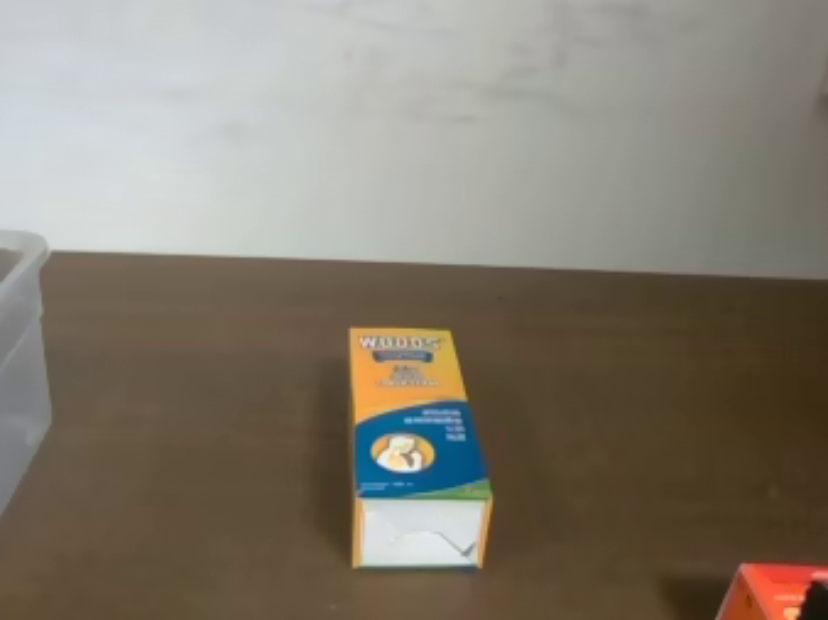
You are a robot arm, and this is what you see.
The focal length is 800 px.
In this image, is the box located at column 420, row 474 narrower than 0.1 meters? yes
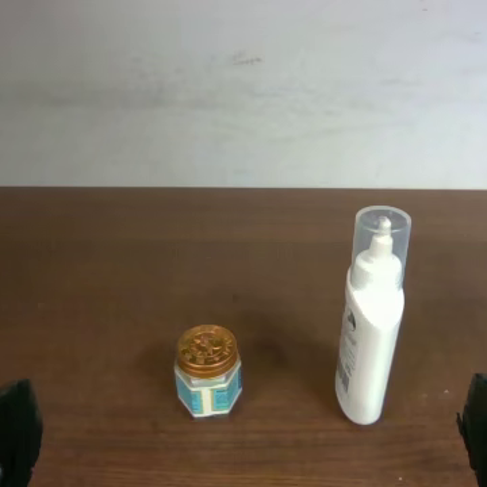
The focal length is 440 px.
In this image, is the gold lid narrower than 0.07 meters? yes
